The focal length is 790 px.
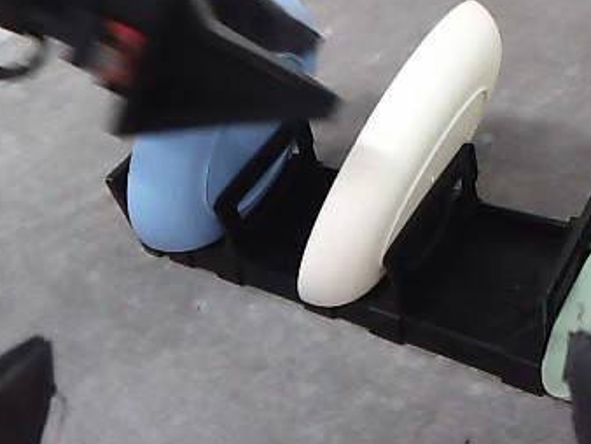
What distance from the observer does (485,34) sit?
0.370 m

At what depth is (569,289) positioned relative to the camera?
1.489 feet

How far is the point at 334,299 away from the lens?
41.0 cm

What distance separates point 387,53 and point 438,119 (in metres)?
0.382

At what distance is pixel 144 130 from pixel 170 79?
0.027m

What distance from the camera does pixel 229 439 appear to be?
478 millimetres

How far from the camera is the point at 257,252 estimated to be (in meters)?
0.566

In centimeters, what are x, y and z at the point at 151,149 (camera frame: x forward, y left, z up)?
(45.6, 8.3, 4.2)

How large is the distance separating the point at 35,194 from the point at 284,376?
13.39 inches

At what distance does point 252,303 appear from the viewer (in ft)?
1.808

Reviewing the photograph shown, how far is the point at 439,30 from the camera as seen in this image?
366mm

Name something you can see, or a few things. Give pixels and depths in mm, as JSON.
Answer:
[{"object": "grey worktop", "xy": [86, 401], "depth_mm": 531}]

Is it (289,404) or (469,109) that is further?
(289,404)

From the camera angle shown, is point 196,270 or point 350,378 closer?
point 350,378

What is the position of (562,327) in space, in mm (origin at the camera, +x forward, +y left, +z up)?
(442, -148, -59)

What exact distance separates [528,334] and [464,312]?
0.049m

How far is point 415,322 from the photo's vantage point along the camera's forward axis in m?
0.475

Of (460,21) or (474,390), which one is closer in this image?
(460,21)
